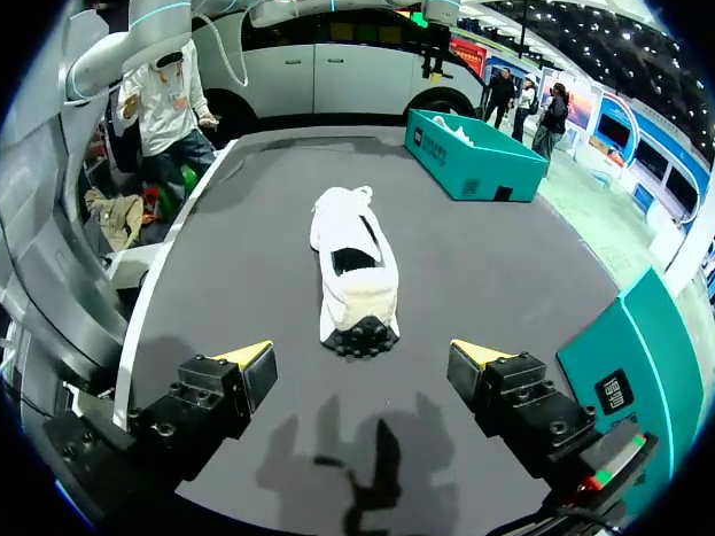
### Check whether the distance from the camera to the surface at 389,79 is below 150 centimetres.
No

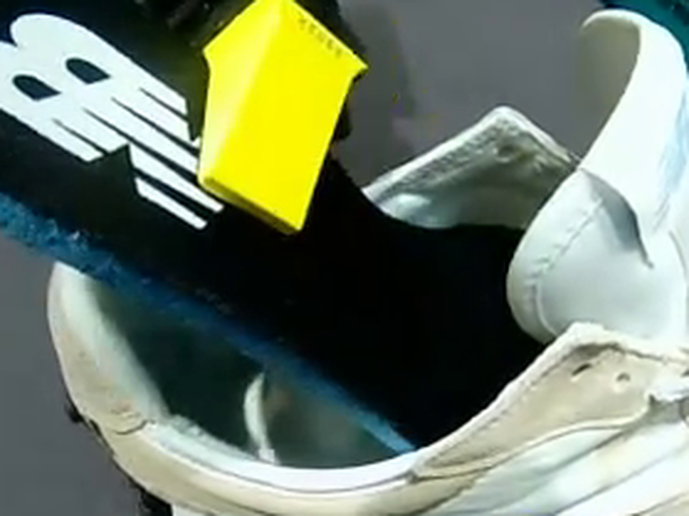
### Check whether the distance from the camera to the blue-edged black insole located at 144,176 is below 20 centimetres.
Yes

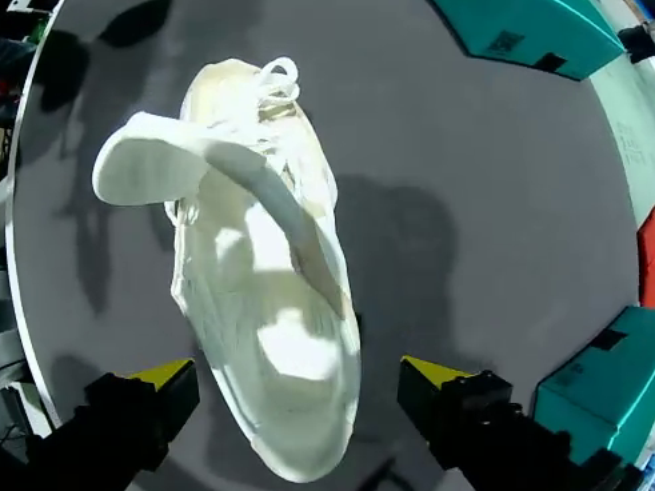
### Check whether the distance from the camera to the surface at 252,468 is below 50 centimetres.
Yes

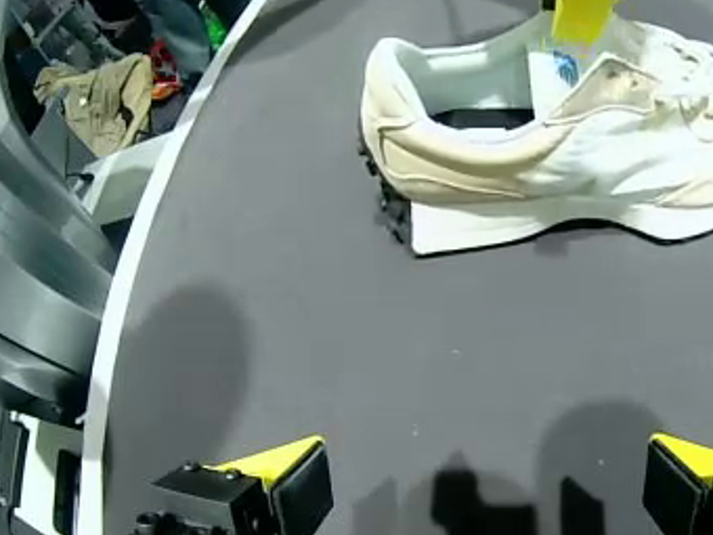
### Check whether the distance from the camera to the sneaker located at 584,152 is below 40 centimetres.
Yes

